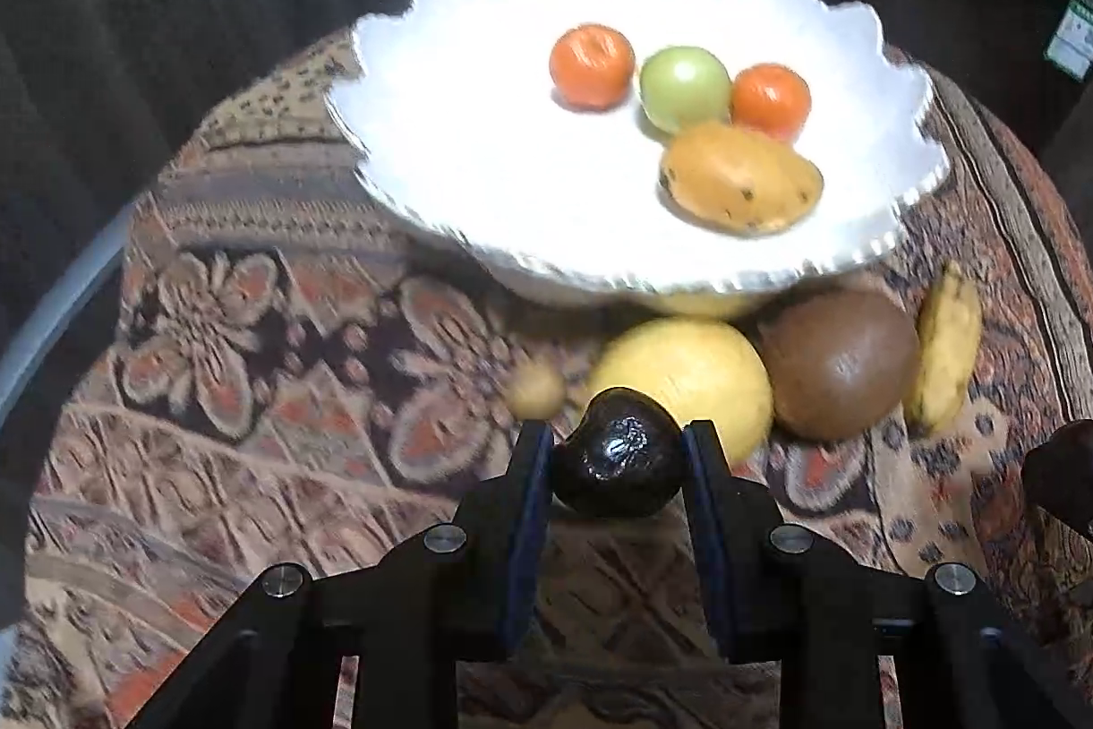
(1) Seen from the wrist camera, is moving the short yellow banana-like fruit at (946, 347) toward the spotted yellow-orange fruit at (742, 179) a move to the right or to the left?
Solution: Left.
(2) To bring the big yellow round fruit at (687, 374) to the short yellow banana-like fruit at (946, 347), should the robot move it toward the left or the right side of the image?
Solution: Right.
(3) Moving the round green fruit at (684, 88) horizontally to reach the short yellow banana-like fruit at (946, 347): right or left?
Solution: Right.
(4) Starting from the short yellow banana-like fruit at (946, 347), which way in the image do you go to reach the spotted yellow-orange fruit at (742, 179): up or down?
Solution: Up.
(5) vertically in the picture, does the big yellow round fruit at (687, 374) go down or up to reach the spotted yellow-orange fruit at (742, 179)?
Solution: Up.
(6) Toward the round green fruit at (684, 88), does the big yellow round fruit at (687, 374) need to move up or down in the image?
Solution: Up.
(7) hey, quick one: if someone slid the big yellow round fruit at (687, 374) over to the round green fruit at (684, 88), would it be getting closer to the camera or farther from it?
Solution: Farther.
